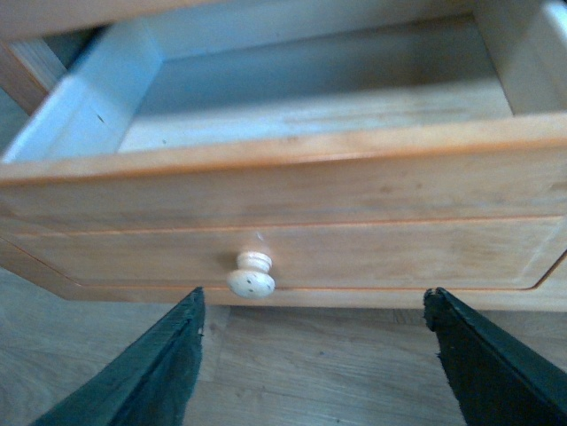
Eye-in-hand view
<question>Width across the knob at <251, 281>, please. [cm] Return JSON.</question>
<answer>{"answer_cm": 2.0}</answer>
<question>The knob at <251, 281> is how far from the camera in cm? Return JSON.</question>
<answer>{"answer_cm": 16.9}</answer>
<question>How far into the scene is the drawer at <384, 137>, counting from the camera in cm? Return JSON.</question>
<answer>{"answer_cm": 12.1}</answer>
